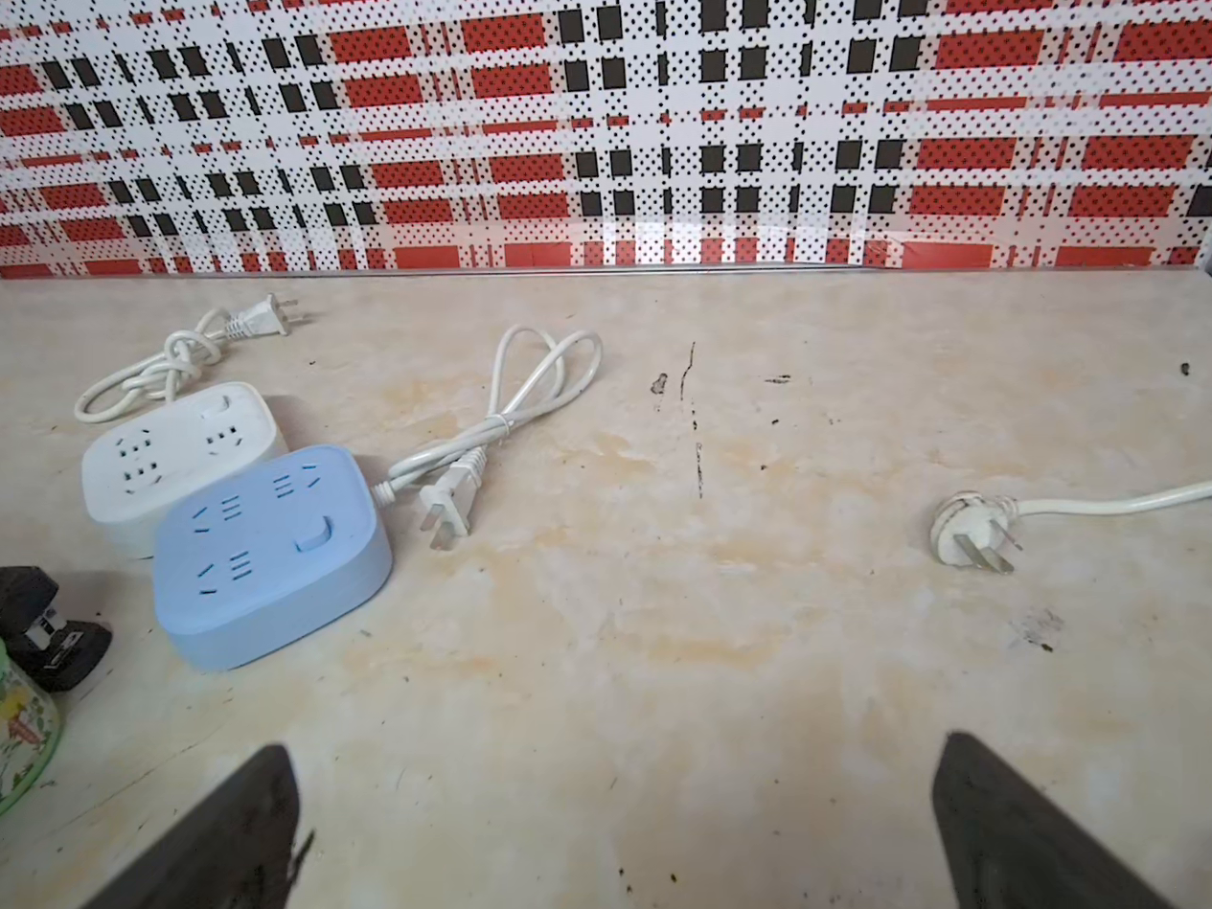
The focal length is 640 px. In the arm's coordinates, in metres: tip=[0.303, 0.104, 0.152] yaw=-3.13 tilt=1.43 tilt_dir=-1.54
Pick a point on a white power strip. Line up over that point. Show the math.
White power strip: pixel (190, 443)
Spot straight below the gripper: below the picture
Offset right in the picture ≈ -0.247 m
Offset up in the picture ≈ 0.246 m
Picture right, in the arm's axes = (cos(yaw), sin(yaw)) = (cos(-3.13), sin(-3.13)) = (-1.000, -0.012)
Picture up, in the arm's axes = (-sin(yaw), cos(yaw)) = (0.012, -1.000)
Move = offset right * picture right + offset up * picture up = -0.247 * (-1.000, -0.012) + 0.246 * (0.012, -1.000) = (0.250, -0.243) m
Target = tip + move = (0.303, 0.104) + (0.250, -0.243) = (0.553, -0.139) m
Distance to move = sqrt(0.250^2 + (-0.243)^2) = 0.349 m
Already lined up (within 0.02 m)? 0.349 >= 0.02, so no
